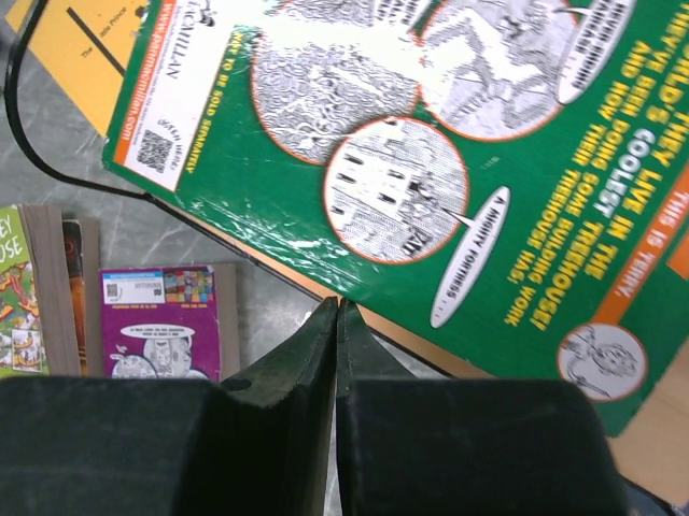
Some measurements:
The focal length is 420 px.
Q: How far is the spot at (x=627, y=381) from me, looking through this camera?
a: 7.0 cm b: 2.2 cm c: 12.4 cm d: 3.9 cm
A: c
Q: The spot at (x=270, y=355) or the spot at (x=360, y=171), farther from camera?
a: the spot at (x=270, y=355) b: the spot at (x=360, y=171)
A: b
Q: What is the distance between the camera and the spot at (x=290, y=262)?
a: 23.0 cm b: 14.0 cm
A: b
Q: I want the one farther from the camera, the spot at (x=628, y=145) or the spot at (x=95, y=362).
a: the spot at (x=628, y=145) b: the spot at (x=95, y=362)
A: b
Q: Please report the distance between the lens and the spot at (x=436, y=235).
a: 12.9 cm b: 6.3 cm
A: a
